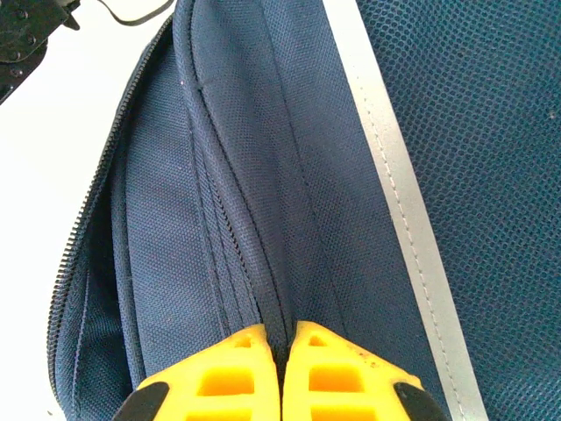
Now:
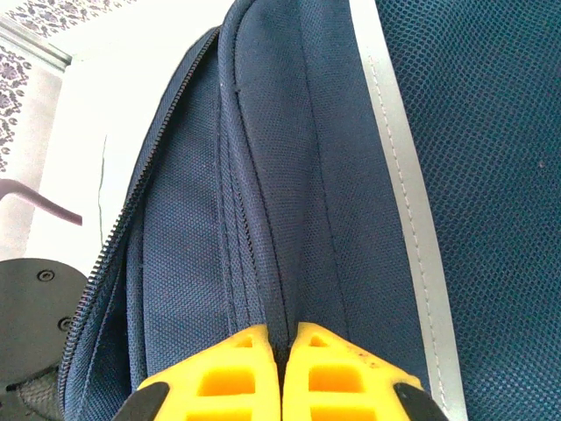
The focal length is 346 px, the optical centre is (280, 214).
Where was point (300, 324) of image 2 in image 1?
moved
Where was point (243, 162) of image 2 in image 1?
moved
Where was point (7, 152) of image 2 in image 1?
out of view
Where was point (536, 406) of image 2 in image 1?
out of view
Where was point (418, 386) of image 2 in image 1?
on the gripper
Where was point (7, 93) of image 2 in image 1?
out of view
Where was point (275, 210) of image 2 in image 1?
moved
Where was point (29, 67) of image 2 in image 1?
out of view
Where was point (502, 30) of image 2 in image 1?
out of view
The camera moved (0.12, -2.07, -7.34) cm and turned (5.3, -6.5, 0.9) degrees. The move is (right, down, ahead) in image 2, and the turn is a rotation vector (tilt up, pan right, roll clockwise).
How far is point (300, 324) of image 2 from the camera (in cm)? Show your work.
In image 1: it moved, so can't triangulate
Estimated depth ~ 9.1 cm
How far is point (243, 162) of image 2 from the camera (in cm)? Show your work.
In image 1: it moved, so can't triangulate
Estimated depth ~ 8.7 cm
